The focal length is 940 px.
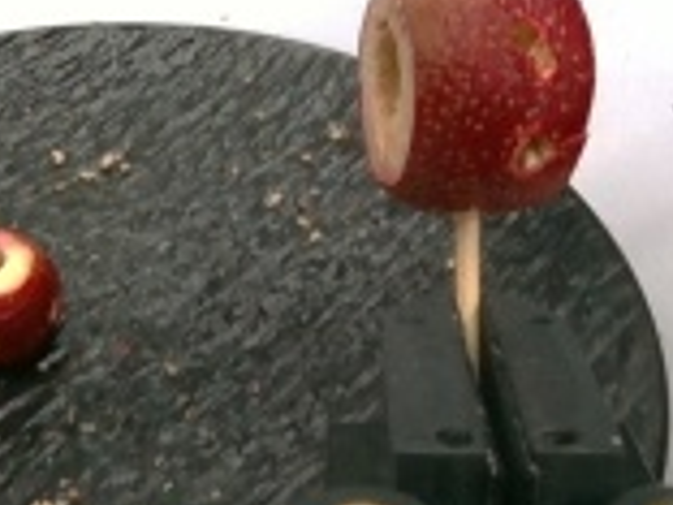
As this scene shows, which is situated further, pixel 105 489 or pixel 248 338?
pixel 248 338

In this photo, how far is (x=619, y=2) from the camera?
0.377 metres

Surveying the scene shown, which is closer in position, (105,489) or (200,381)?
(105,489)

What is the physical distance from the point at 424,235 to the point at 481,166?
14.6 centimetres

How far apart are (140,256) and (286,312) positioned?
0.122 feet

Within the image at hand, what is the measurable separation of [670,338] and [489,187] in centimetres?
16.5

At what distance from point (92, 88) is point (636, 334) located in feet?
0.502

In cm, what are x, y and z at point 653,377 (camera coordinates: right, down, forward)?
(6.6, 2.6, 19.0)

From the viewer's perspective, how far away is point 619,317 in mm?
204

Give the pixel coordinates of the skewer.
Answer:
(463,265)

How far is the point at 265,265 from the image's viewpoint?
0.222 meters

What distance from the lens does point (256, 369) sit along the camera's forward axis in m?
0.198

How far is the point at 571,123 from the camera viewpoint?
85 mm

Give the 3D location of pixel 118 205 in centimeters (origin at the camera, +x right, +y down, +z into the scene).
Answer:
(-5.3, -1.1, 23.1)

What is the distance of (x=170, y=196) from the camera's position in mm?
235

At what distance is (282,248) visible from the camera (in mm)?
226

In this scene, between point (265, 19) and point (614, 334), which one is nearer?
point (614, 334)

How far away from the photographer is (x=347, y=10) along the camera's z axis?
342mm
